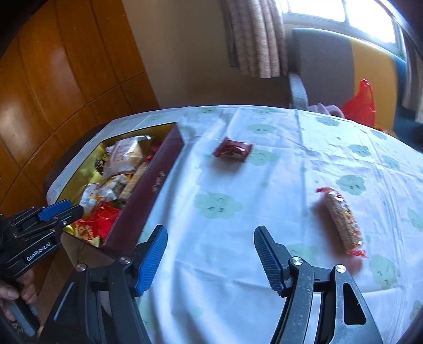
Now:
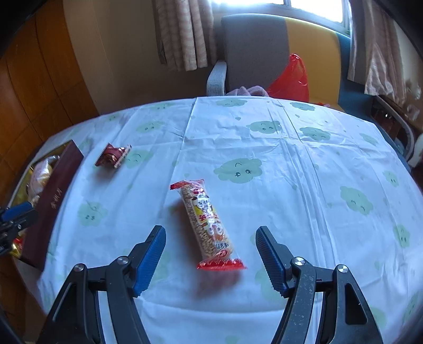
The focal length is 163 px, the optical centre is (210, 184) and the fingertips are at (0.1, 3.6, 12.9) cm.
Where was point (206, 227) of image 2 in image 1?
[352, 225]
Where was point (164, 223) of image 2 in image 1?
[310, 221]
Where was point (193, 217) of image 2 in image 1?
[342, 216]
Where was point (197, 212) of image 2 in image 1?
[345, 213]
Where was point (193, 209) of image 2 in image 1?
[341, 210]
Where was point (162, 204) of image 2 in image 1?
[304, 204]
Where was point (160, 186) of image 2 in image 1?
[296, 188]
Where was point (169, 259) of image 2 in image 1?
[318, 251]
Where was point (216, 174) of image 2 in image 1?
[338, 185]
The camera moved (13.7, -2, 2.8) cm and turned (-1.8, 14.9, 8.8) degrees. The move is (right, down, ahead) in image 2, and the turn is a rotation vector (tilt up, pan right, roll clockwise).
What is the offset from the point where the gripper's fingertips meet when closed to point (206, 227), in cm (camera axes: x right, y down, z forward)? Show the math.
Match in image 1: (352, 225)
Lens distortion: too large to triangulate
Depth by eye: about 14.5 cm
Right of the camera = (x - centre x) * depth / focal length = (206 - 210) * 14.5 / 163 = -0.4 cm
Down from the camera = (y - centre y) * depth / focal length = (227 - 184) * 14.5 / 163 = 3.8 cm
Offset = (right, down, depth) - fingertips = (-0.4, 3.8, 14.5) - (0.1, 3.6, 12.9) = (-0.5, 0.2, 1.6) cm
Between the fingers? maybe
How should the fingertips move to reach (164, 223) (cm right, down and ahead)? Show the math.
Match in image 1: (310, 221)
Lens distortion: too large to triangulate
Depth by eye: about 18.1 cm
Right of the camera: about -5.3 cm
Down from the camera: about 4.5 cm
Offset = (right, down, depth) - fingertips = (-5.3, 4.5, 18.1) - (0.1, 3.6, 12.9) = (-5.4, 0.9, 5.2) cm
Between the fingers? no
